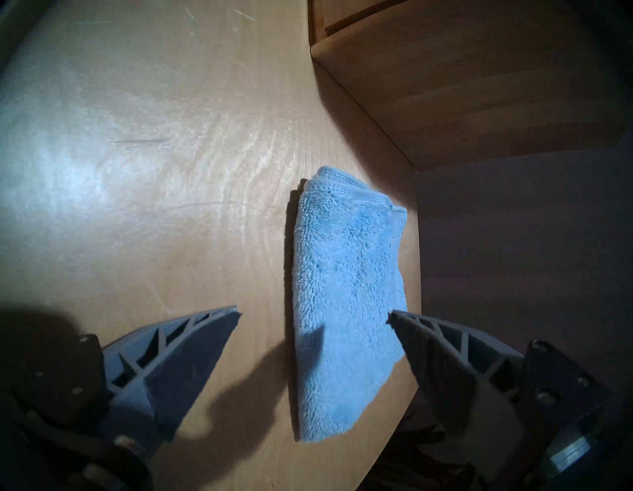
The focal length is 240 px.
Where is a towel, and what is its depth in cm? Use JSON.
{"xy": [346, 292], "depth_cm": 18.5}
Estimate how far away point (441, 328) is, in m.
0.084
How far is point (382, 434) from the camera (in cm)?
28.4
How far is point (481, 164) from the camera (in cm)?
85.6
